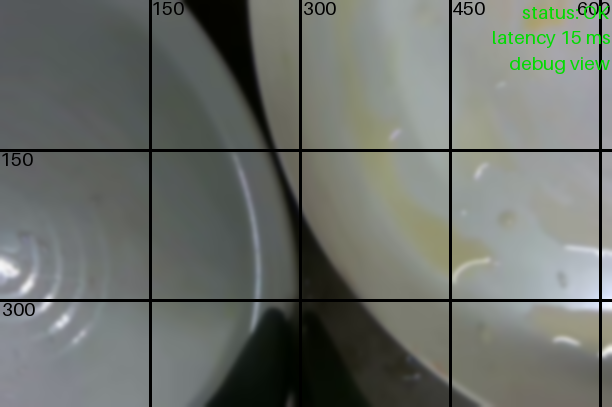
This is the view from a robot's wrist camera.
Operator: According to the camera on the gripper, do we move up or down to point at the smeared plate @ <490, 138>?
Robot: up
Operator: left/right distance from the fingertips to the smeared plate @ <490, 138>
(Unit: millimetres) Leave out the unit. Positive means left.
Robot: -43
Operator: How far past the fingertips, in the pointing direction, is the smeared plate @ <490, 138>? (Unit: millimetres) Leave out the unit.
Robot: 13
